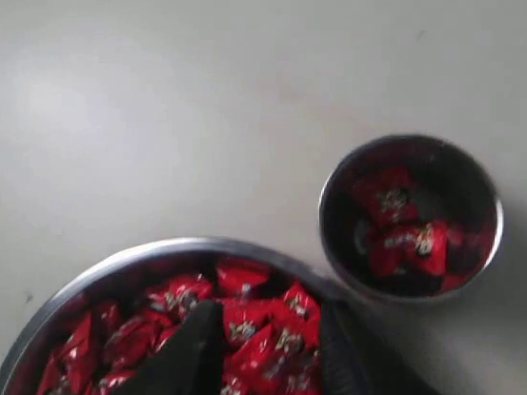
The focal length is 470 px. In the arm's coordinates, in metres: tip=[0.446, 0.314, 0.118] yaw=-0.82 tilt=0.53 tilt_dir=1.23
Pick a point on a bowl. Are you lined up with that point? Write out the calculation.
Bowl: pixel (450, 192)
Going straight down, the gripper lands at: (333, 295)
Gap right in the image ≈ 0.055 m
Gap up in the image ≈ 0.049 m
Image right, in the arm's axes = (cos(yaw), sin(yaw)) = (cos(-0.82), sin(-0.82)) = (0.682, -0.731)
Image up, in the arm's axes = (-sin(yaw), cos(yaw)) = (0.731, 0.682)
Move = gap right * image right + gap up * image up = 0.055 * (0.682, -0.731) + 0.049 * (0.731, 0.682) = (0.073, -0.007) m
New position = tip + move = (0.446, 0.314) + (0.073, -0.007) = (0.519, 0.307) m
Distance to move = sqrt(0.073^2 + (-0.007)^2) = 0.073 m
Lined up (within 0.02 m)? 0.073 >= 0.02, so no
